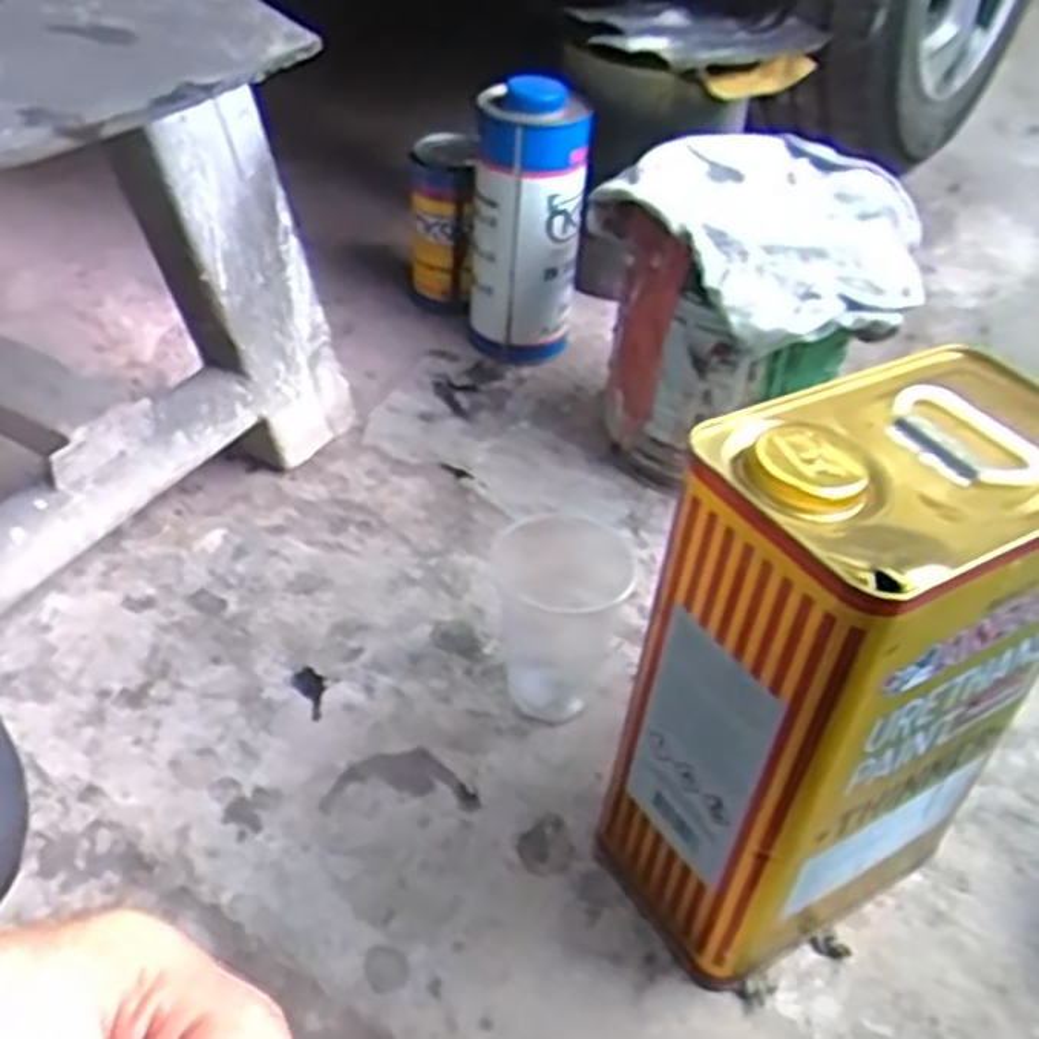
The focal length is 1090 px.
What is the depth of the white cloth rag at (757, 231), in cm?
71.8
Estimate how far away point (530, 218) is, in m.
0.831
